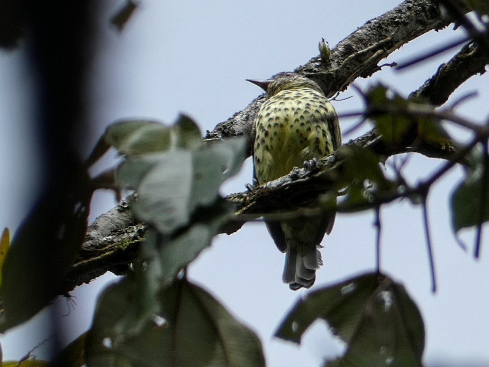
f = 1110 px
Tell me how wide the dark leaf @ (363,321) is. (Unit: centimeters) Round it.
6
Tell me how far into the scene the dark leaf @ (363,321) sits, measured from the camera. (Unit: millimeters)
721
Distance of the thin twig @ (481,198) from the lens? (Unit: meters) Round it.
0.63
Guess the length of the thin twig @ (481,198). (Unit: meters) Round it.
0.07
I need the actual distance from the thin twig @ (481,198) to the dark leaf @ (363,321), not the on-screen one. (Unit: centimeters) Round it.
14
